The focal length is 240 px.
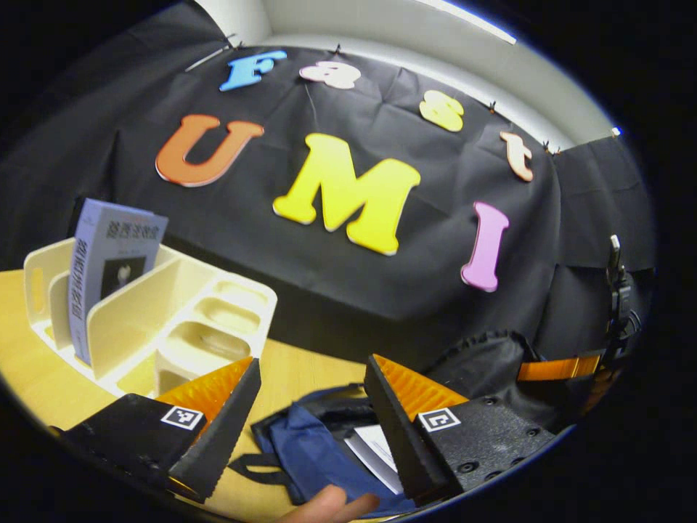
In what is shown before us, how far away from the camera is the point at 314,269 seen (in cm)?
57.8

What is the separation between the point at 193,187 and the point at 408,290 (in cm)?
68.2

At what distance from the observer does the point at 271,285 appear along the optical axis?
550mm

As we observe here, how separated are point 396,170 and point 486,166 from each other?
376mm

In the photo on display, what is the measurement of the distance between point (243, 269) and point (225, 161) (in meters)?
0.360

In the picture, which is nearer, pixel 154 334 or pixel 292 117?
pixel 154 334

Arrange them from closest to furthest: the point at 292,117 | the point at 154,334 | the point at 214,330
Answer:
the point at 214,330 → the point at 154,334 → the point at 292,117

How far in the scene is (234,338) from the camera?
21.4 cm

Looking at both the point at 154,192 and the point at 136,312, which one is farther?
the point at 154,192

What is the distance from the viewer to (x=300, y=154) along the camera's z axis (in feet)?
1.924

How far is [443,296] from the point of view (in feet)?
2.028

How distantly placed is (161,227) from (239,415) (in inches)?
14.22

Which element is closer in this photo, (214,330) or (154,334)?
(214,330)

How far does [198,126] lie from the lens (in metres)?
0.498

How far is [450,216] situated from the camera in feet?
2.078

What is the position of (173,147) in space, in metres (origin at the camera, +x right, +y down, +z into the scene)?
(-0.528, -0.418, 0.476)

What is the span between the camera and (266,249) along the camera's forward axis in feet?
1.818

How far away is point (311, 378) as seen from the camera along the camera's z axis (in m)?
0.436

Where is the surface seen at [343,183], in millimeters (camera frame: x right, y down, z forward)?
(-11, -246, 605)

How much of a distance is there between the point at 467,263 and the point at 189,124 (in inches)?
39.90

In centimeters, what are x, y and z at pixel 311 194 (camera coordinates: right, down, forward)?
(-9.7, -20.5, 58.7)

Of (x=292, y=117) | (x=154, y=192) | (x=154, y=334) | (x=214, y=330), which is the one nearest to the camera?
(x=214, y=330)

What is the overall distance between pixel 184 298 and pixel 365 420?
0.378 m
